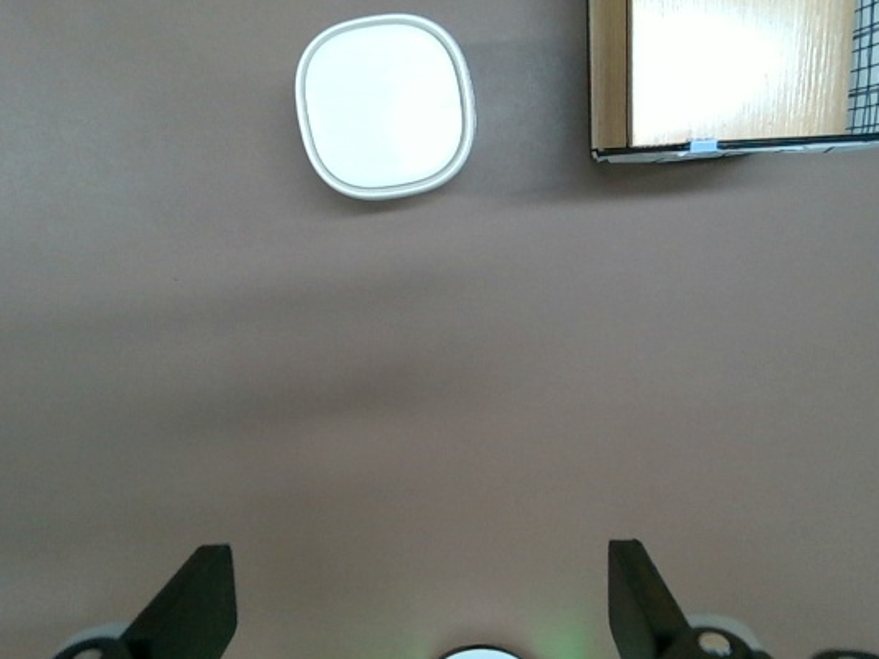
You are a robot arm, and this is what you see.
claw alignment to the crate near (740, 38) (mm; use signs: + is left and down):
[-197, -210]
distance from fingertips to the trash can (mm):
384
forward distance from the jaw tips along the gripper's pointing direction to the crate (mm):
311
